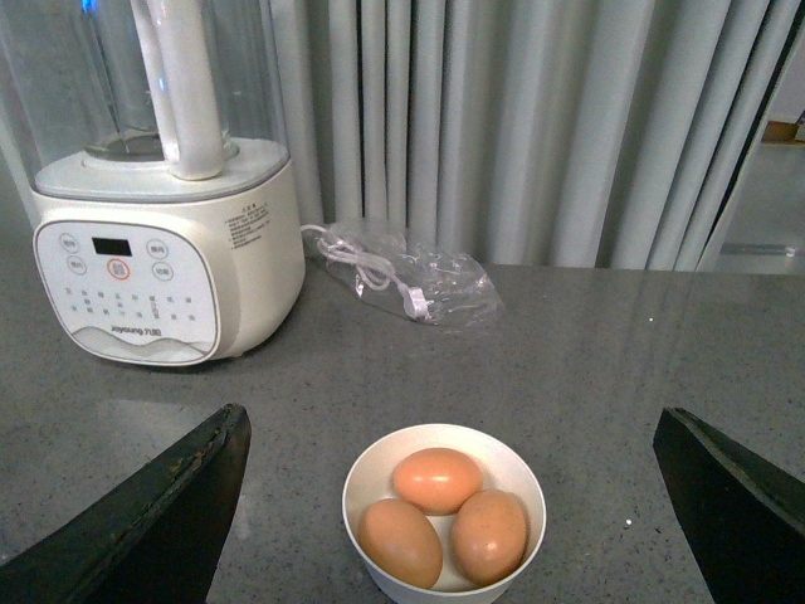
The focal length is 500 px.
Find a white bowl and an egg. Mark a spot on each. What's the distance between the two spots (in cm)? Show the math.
White bowl: at (507, 472), depth ≈ 31.9 cm
Egg: at (434, 478), depth ≈ 30.9 cm
Gap in the image plane ≈ 4.7 cm
Depth gap = 31.9 - 30.9 = 1.0 cm
Distance = √(gap in the image plane² + depth gap²) = √(4.7² + 1.0²) = 4.8 cm
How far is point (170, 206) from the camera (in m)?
0.365
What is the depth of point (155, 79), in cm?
36.1
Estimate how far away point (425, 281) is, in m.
0.544
